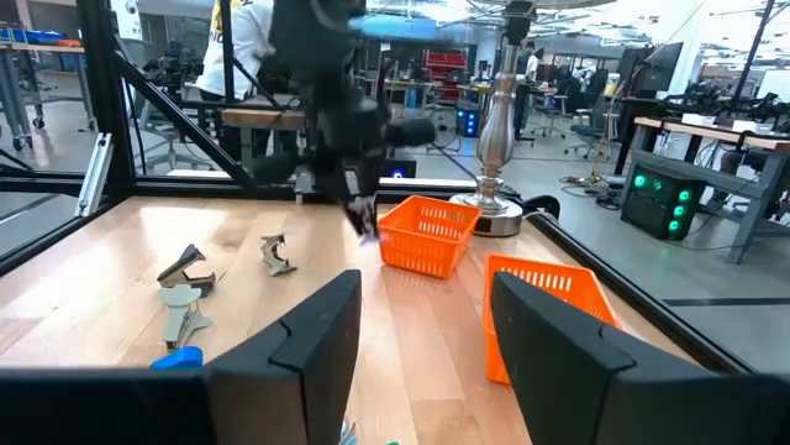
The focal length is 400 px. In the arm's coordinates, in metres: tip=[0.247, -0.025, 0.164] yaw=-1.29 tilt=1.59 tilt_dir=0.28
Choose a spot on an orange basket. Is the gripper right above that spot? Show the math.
Orange basket: pixel (569, 282)
Where the gripper would land: below the picture
Gap right in the picture ≈ 0.189 m
Gap up in the picture ≈ 0.289 m
Picture right, in the arm's axes = (cos(yaw), sin(yaw)) = (cos(-1.29), sin(-1.29)) = (0.277, -0.961)
Picture up, in the arm's axes = (-sin(yaw), cos(yaw)) = (0.961, 0.277)
Move = gap right × picture right + gap up × picture up = 0.189 × (0.277, -0.961) + 0.289 × (0.961, 0.277) = (0.330, -0.102) m
Target = tip + move = (0.247, -0.025) + (0.330, -0.102) = (0.577, -0.127) m
Length of the move = √(0.330² + (-0.102)²) = 0.345 m
Lined up (within 0.02 m)? 0.345 ≥ 0.02, so no
